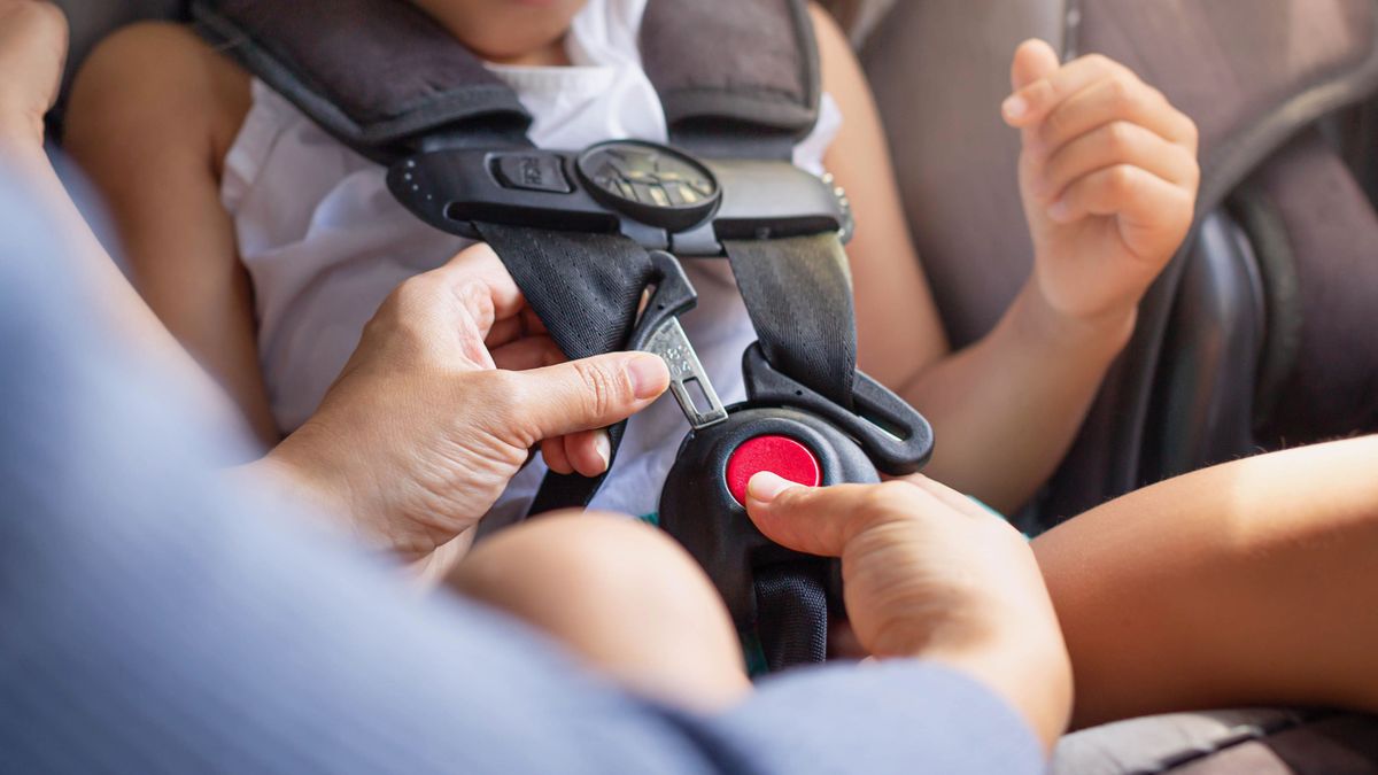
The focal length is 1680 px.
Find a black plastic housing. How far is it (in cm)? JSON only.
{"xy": [729, 519], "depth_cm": 51.1}
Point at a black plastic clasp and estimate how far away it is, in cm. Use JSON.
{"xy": [619, 194], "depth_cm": 58.0}
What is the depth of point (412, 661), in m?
0.338
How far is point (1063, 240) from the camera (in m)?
0.646
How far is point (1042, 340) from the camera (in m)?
0.667
